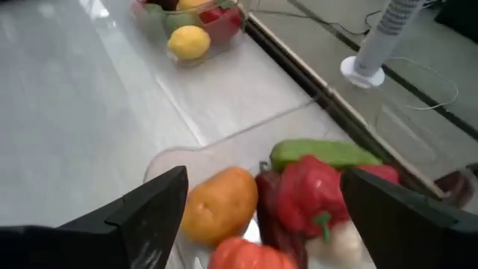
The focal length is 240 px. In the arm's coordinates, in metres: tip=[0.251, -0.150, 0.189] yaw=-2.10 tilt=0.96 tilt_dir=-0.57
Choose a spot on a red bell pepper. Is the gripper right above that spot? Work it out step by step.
Red bell pepper: pixel (312, 195)
Spot straight below the gripper: (244, 238)
Gap right in the picture ~ 0.061 m
Gap up in the picture ~ 0.033 m
Picture right, in the arm's axes = (cos(yaw), sin(yaw)) = (cos(-2.10), sin(-2.10)) = (-0.505, -0.863)
Picture up, in the arm's axes = (-sin(yaw), cos(yaw)) = (0.863, -0.505)
Move = gap right * picture right + gap up * picture up = 0.061 * (-0.505, -0.863) + 0.033 * (0.863, -0.505) = (-0.002, -0.069) m
Target = tip + move = (0.251, -0.150) + (-0.002, -0.069) = (0.249, -0.219) m
Length of the move = sqrt((-0.002)**2 + (-0.069)**2) = 0.069 m
Lined up (within 0.02 m)? 0.069 >= 0.02, so no
